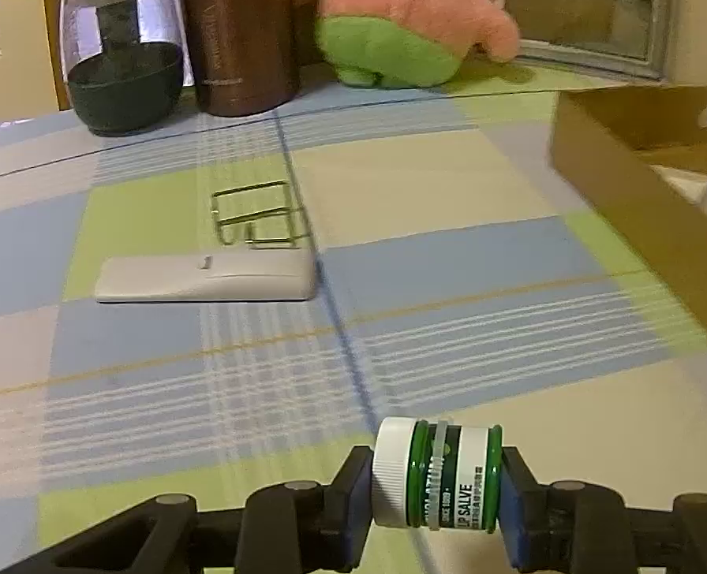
Seen from the camera, of the lip salve jar near 438,483 and point 507,97 the further one is point 507,97.
The distance between the lens and the desk near 138,367 is 0.317 metres.
The depth at point 299,493 is 0.106 metres.
The distance of the desk near 138,367 from point 507,97 is about 0.440 metres.
The distance separating the lip salve jar near 438,483 and point 16,556 is roughly 0.223 metres.
The camera's distance to point 367,35 comes out to 0.525 metres.
For point 199,482 versus point 198,124, closer to the camera is point 199,482.
Of point 428,74 and point 16,556, the one with the larger depth is point 428,74.
